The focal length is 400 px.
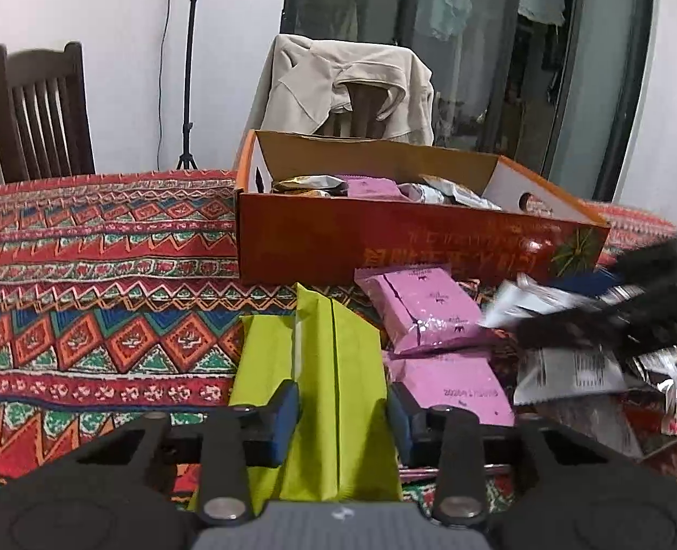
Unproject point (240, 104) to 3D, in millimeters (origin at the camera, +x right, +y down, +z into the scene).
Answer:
(-420, -738, 1597)

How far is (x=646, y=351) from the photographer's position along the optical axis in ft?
0.448

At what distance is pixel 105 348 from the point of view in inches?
8.20

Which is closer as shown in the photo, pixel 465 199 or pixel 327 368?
pixel 327 368

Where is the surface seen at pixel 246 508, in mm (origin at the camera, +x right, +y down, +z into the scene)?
(-16, 39, 59)

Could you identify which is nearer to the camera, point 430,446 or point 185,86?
point 430,446

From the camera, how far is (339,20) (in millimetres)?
1713

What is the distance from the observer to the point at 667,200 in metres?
2.031

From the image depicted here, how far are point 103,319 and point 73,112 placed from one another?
85.0 cm

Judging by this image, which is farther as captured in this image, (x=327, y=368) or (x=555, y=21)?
(x=555, y=21)

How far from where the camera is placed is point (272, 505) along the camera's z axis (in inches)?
2.32

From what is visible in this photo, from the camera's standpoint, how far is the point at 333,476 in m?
0.118

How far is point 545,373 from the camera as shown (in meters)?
0.187

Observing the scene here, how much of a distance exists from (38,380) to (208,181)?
0.349 metres

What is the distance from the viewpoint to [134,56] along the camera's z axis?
110.8cm

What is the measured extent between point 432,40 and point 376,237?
2.270 meters

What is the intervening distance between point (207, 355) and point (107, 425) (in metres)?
0.072

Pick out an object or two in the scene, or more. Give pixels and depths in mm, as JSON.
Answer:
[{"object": "beige jacket", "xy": [303, 91], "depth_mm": 1069}, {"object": "light stand", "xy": [188, 66], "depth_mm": 1381}, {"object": "lime-green packet", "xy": [336, 352], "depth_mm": 170}, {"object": "orange cardboard box", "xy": [402, 249], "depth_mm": 289}, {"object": "dark wooden chair", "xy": [35, 108], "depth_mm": 594}, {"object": "white printed packet", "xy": [527, 299], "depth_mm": 208}]
